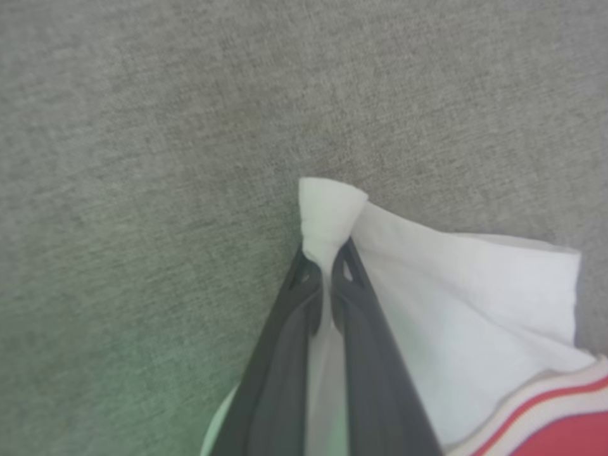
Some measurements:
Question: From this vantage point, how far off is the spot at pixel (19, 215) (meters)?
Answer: Approximately 0.089 m.

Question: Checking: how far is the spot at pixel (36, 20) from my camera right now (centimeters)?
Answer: Approximately 8.5 cm.

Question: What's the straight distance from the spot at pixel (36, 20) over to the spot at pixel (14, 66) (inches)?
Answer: Around 0.5 in, point to point.

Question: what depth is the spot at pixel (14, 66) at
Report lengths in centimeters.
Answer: 8.6 cm from the camera.

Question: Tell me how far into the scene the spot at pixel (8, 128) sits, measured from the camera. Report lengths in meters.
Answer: I'd say 0.087 m.

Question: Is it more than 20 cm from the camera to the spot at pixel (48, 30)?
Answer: no

